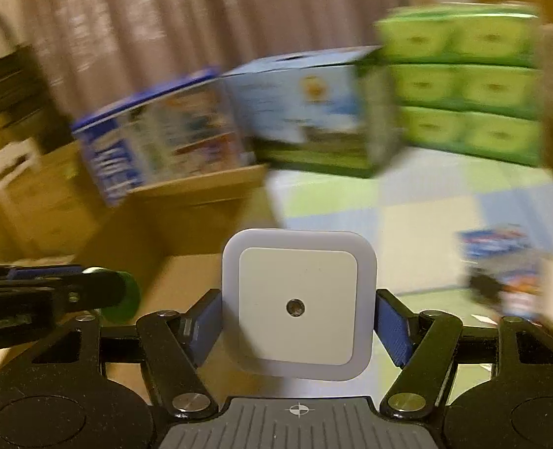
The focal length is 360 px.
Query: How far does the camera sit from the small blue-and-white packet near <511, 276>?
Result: It's roughly 34.4 cm from the lens.
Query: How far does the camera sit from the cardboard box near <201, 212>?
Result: It's roughly 50.6 cm from the lens.
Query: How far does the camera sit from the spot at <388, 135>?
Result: It's roughly 62.3 cm from the lens.
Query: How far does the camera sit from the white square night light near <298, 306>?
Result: It's roughly 12.5 cm from the lens.
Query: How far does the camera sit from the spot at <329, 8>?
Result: It's roughly 128.0 cm from the lens.
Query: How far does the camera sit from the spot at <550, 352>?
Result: It's roughly 6.3 cm from the lens.
